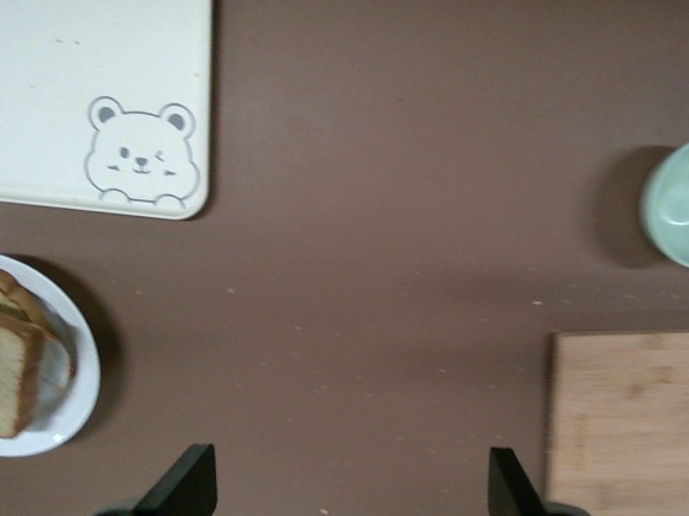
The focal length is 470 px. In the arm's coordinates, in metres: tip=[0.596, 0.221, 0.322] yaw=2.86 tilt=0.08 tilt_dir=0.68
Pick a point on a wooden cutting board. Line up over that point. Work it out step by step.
Wooden cutting board: at (660, 423)
Spot straight below the gripper: (388, 289)
Offset right in the image ≈ 0.288 m
Offset up in the image ≈ -0.143 m
Image right, in the arm's axes = (cos(yaw), sin(yaw)) = (cos(2.86), sin(2.86)) = (-0.961, 0.278)
Image up, in the arm's axes = (-sin(yaw), cos(yaw)) = (-0.278, -0.961)
Move = offset right · image right + offset up · image up = 0.288 · (-0.961, 0.278) + (-0.143) · (-0.278, -0.961) = (-0.237, 0.217) m
Goal = tip + move = (0.596, 0.221) + (-0.237, 0.217) = (0.359, 0.438) m
Length of the move = √((-0.237)² + 0.217²) = 0.321 m
Lined up to begin with (within 0.02 m)? 0.321 ≥ 0.02, so no
